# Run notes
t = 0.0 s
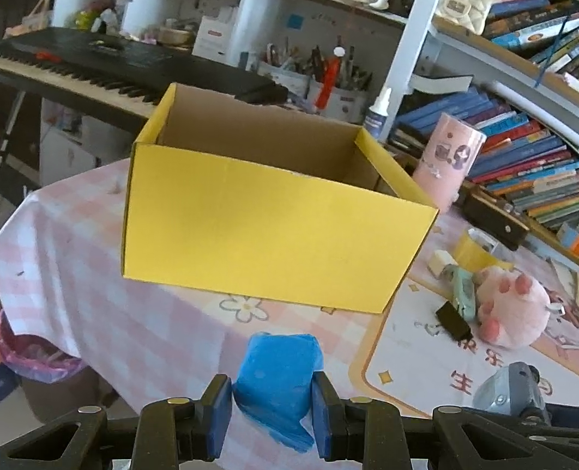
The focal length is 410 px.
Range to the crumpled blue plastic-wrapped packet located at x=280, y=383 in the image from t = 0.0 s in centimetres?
13.4
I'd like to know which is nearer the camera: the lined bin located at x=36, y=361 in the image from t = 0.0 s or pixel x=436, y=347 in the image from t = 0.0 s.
pixel x=436, y=347 in the image from t = 0.0 s
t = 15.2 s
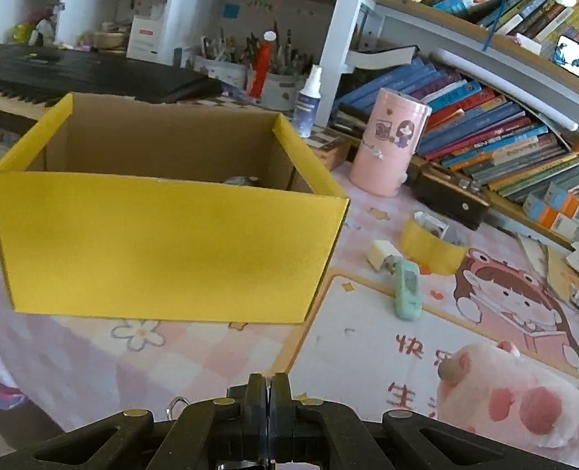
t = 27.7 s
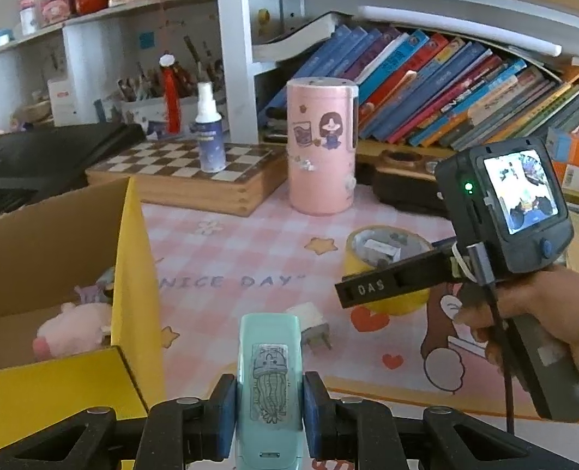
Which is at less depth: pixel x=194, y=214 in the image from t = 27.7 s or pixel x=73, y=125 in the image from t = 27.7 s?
pixel x=194, y=214 in the image from t = 27.7 s
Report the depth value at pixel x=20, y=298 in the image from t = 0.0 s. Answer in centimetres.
44.0
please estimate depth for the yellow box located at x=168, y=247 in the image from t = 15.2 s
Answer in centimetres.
26.2
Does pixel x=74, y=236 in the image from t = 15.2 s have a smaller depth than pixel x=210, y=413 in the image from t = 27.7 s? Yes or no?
no
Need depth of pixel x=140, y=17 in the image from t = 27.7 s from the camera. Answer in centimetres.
87.3
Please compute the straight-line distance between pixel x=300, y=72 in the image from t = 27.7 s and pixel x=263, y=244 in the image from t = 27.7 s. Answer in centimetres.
34.1
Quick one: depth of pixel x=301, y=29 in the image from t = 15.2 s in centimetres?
95.6
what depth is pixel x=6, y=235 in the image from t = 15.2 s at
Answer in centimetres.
22.4
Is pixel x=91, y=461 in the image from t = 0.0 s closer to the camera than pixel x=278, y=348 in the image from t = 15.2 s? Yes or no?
yes
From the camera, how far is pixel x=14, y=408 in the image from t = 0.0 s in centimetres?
82.6
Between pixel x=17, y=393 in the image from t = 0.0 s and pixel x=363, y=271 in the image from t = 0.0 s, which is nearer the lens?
pixel x=363, y=271 in the image from t = 0.0 s
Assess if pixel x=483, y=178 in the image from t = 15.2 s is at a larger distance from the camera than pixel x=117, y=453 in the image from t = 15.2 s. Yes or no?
yes
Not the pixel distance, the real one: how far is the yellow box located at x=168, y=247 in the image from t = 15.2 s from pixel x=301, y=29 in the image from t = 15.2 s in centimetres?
88.6
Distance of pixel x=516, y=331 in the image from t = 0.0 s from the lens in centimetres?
37.3
